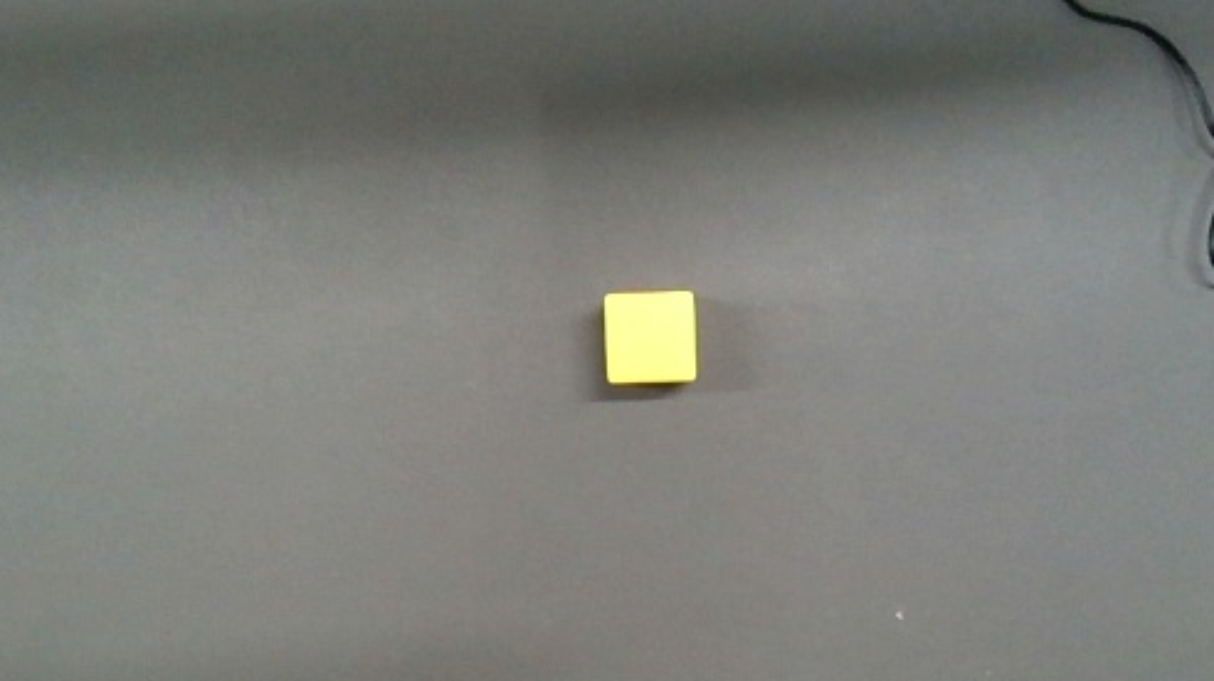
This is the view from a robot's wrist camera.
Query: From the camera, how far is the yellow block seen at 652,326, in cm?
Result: It's about 53.1 cm away.
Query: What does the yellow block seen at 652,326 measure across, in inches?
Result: I'd say 1.9 in.
